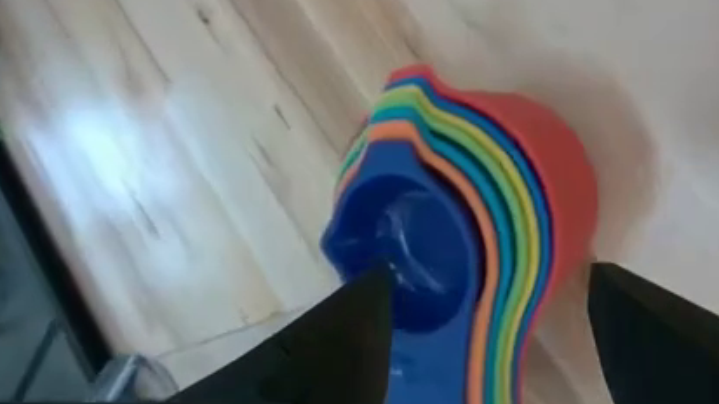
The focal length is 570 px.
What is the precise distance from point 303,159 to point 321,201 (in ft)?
0.08

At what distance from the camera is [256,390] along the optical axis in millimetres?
63

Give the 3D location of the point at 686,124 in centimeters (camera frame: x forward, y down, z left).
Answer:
(17.0, -2.5, -10.6)

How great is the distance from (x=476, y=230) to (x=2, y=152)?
0.54m

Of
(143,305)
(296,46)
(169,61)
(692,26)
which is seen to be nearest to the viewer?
(692,26)

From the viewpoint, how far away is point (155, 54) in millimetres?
361

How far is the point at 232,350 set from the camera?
0.38 metres

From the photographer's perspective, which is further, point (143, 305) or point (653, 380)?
point (143, 305)

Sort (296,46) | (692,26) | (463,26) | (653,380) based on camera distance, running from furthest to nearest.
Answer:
(296,46) > (463,26) > (692,26) > (653,380)

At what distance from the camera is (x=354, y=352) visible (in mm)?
77

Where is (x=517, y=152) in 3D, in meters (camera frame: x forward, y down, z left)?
(0.156, -0.014, -0.045)

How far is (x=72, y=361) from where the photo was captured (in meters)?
0.51

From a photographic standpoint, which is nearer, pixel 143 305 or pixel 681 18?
pixel 681 18

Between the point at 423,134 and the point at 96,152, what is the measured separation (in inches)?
13.75

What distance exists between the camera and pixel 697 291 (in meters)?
0.18

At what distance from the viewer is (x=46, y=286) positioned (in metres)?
0.52

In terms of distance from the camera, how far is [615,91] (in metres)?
0.18

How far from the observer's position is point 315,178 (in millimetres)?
291

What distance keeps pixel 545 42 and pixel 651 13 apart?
3.8 cm

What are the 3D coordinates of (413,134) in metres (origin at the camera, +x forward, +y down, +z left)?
(0.162, -0.019, -0.016)

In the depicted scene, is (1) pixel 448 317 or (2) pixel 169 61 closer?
(1) pixel 448 317

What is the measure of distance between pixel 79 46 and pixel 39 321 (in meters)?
0.27

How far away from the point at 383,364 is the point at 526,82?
141mm
